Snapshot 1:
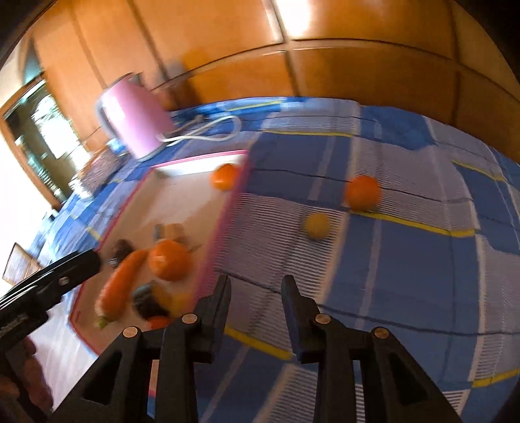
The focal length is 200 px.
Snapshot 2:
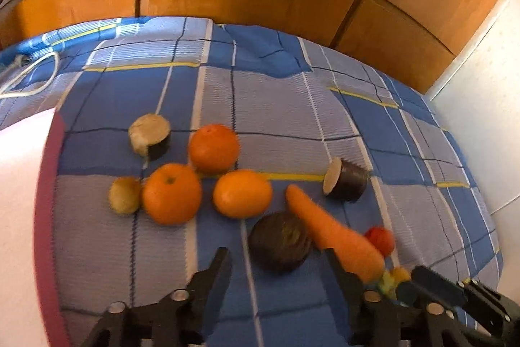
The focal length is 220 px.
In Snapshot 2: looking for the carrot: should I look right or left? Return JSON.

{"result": "right"}

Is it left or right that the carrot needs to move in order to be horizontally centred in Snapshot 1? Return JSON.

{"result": "right"}

